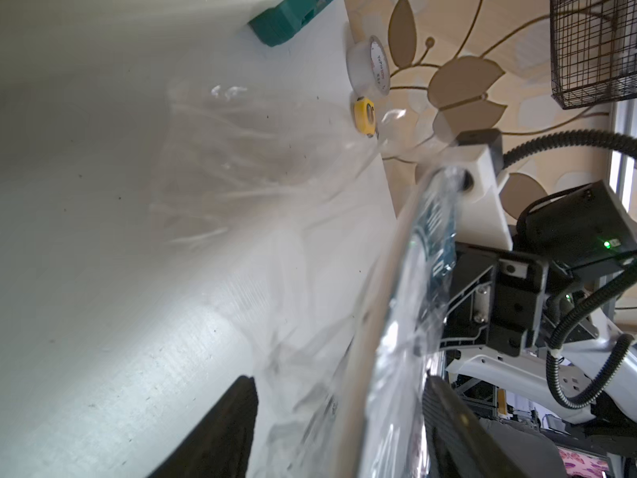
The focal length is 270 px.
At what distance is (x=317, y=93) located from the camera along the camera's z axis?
15.82 inches

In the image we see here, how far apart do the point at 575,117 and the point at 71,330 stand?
703mm

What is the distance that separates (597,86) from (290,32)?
47.0 centimetres

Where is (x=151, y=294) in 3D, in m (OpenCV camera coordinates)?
(-0.127, 0.040, 0.218)

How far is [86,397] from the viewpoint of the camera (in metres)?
0.19

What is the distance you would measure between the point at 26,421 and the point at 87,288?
0.235ft

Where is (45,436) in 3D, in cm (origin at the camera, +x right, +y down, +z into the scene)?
(-16.0, 10.9, 17.2)

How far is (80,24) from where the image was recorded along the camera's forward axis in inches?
7.57

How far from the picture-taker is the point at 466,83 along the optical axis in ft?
1.60

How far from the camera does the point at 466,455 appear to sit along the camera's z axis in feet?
0.20

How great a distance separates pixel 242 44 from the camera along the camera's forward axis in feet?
0.97

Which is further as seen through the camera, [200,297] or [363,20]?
[363,20]

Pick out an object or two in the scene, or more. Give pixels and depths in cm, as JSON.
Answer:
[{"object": "plastic wrap", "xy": [249, 166], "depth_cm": 29.7}]

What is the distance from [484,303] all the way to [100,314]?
10.60 inches

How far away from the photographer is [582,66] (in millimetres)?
382

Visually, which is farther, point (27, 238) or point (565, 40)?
point (565, 40)

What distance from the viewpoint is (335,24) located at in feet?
1.48

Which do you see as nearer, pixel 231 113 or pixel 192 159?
pixel 192 159
